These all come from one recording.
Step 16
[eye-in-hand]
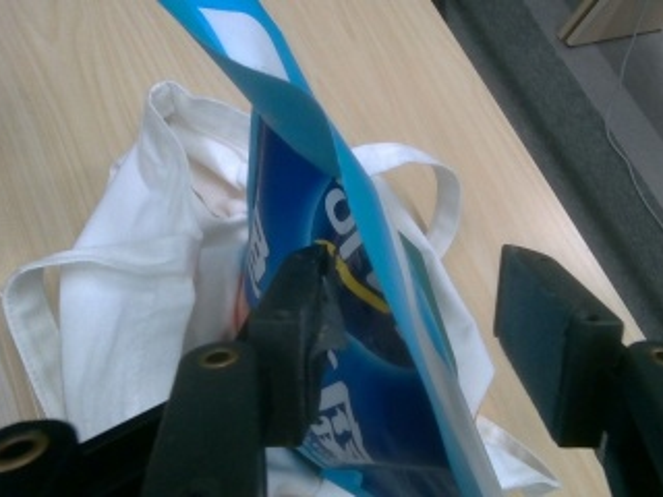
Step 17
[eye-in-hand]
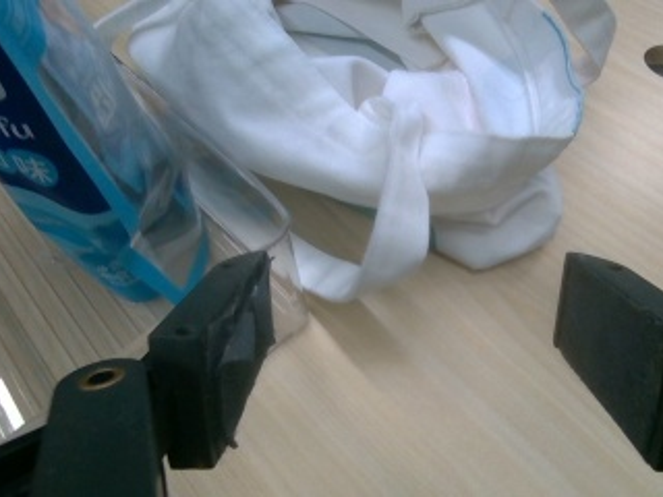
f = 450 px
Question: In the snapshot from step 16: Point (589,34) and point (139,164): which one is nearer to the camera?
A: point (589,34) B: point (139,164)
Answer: B

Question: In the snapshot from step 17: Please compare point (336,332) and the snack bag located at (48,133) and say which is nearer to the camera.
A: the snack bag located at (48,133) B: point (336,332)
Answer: A

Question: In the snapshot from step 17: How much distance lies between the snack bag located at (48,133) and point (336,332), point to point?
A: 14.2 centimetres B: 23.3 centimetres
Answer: A

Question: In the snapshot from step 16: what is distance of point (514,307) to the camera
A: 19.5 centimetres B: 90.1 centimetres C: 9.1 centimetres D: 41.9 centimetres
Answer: C

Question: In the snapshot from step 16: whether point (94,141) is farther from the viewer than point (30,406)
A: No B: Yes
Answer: B

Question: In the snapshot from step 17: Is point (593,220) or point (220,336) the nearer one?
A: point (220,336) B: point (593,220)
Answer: A

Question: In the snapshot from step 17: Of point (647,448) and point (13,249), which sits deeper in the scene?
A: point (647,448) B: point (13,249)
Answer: B

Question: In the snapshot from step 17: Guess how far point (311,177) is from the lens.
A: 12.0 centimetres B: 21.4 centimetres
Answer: B

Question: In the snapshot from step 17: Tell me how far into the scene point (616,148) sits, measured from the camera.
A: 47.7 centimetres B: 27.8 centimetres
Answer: B

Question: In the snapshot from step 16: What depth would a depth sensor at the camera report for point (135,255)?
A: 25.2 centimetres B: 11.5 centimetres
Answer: A

